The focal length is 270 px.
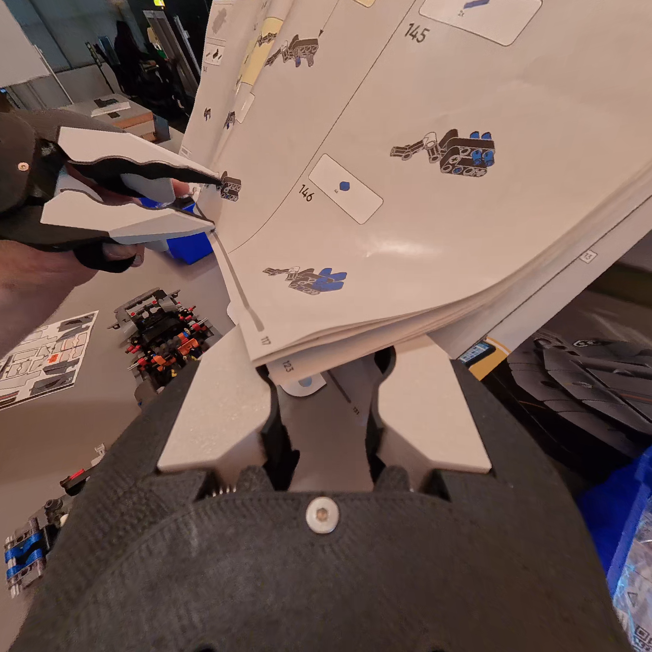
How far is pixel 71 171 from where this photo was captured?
0.204 m

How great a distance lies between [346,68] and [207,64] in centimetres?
32.5

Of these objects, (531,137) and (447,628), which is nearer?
(447,628)

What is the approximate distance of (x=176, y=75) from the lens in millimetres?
1331

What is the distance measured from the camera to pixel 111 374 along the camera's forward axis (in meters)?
0.391

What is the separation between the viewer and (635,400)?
17.0 cm

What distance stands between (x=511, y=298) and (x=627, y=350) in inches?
4.06

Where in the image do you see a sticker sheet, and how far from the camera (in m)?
(42, 356), 0.429 m

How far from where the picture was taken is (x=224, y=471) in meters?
0.063

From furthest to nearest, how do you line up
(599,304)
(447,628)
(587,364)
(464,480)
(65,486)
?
(65,486)
(587,364)
(599,304)
(464,480)
(447,628)

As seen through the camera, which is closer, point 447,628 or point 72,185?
point 447,628

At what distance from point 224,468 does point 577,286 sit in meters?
0.147

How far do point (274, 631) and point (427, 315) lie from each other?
0.088m

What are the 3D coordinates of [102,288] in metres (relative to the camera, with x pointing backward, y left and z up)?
(-0.529, 0.433, 0.073)

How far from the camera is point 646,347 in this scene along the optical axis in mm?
150

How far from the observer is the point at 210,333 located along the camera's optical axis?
1.334 ft

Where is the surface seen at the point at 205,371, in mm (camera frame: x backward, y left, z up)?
(-86, 38, -14)

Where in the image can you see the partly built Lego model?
(162,335)

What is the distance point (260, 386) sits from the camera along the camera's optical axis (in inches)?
3.18
